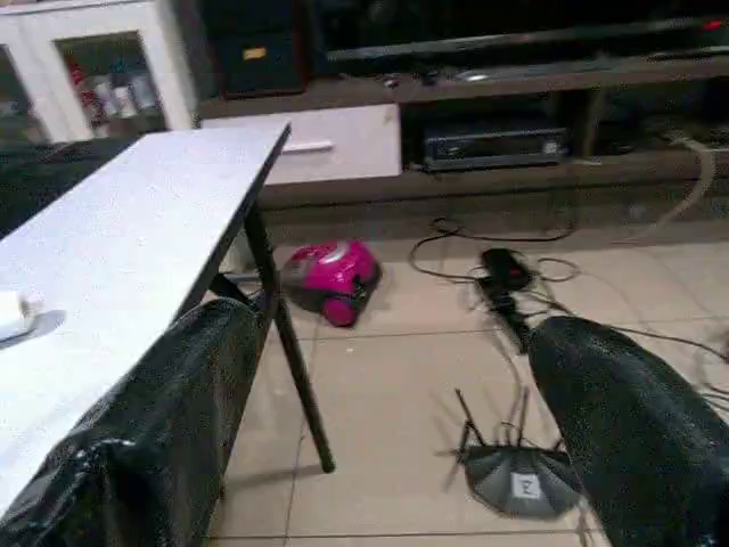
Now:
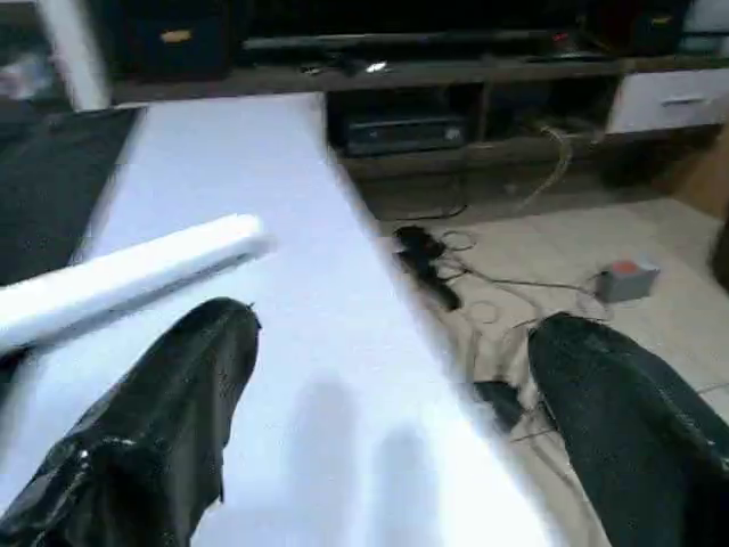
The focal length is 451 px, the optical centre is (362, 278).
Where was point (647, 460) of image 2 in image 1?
on the gripper
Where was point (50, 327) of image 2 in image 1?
out of view
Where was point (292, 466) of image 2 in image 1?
out of view
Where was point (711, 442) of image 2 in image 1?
on the gripper
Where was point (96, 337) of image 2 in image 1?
out of view
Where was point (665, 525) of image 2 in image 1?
on the gripper
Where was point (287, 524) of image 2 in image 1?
out of view
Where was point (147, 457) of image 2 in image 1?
on the gripper
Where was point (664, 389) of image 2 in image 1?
on the gripper
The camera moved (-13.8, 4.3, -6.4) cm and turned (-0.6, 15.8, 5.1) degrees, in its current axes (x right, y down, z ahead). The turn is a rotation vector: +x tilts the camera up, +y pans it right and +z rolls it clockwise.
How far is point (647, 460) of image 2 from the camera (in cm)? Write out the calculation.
Same point in image 1: it moves with the camera, so can't triangulate
Depth ≈ 6.8 cm
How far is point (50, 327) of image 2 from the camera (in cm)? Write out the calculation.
Same point in image 1: out of view, so can't triangulate
Depth ≈ 22.1 cm
